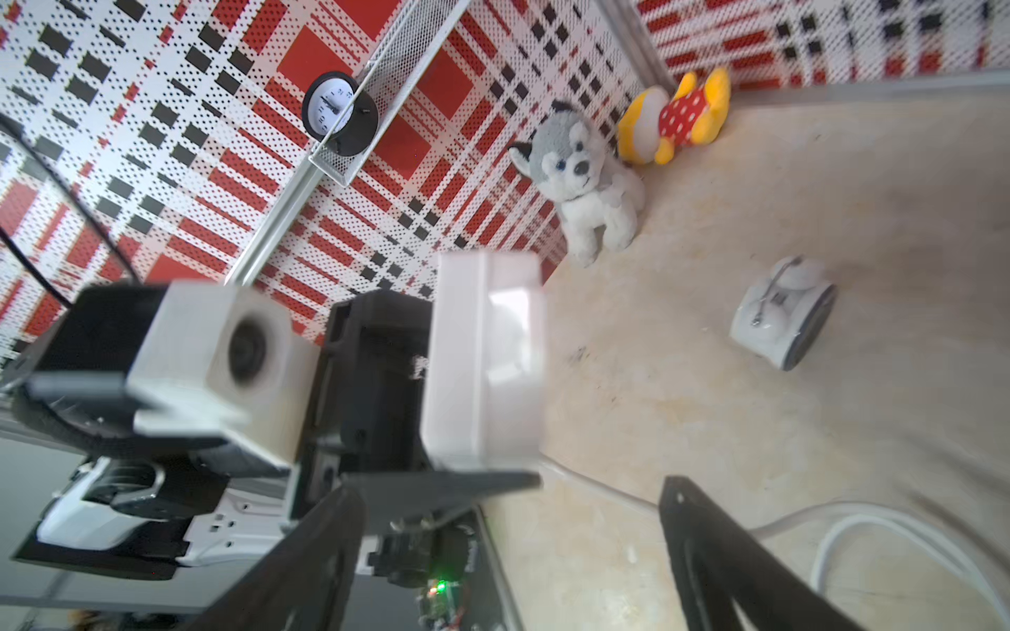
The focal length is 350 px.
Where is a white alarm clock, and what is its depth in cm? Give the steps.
Location: (327, 114)
Opposite edges: (307, 90), (374, 135)
Apparent size = sqrt((374 - 307)^2 + (135 - 90)^2) = 81 px
True size ≈ 10.0 cm
Depth = focal length * true size / apparent size = 350 * 10.0 / 81 = 43.2 cm
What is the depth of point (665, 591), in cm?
33.3
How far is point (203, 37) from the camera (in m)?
0.45
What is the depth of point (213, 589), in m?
0.36
